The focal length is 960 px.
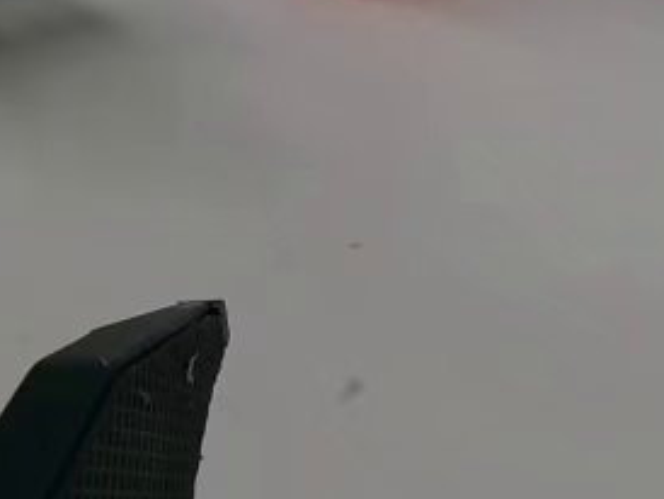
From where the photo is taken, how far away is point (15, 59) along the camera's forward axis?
28.8cm

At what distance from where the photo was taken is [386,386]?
200 mm

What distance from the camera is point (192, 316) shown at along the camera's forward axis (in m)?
0.098

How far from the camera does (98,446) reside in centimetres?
7.2

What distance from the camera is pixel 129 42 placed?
0.296m

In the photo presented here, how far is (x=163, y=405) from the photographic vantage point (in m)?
0.086

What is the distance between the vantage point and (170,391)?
0.289ft

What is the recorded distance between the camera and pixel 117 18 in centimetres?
30.5
